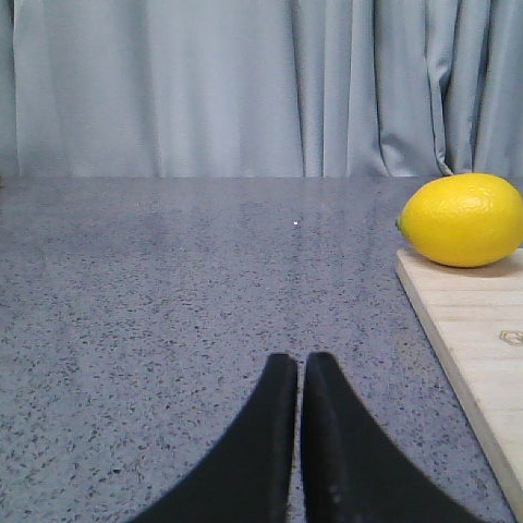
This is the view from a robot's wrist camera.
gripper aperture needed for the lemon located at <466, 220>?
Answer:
7.3 cm.
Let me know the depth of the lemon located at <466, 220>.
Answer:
35.7 cm.
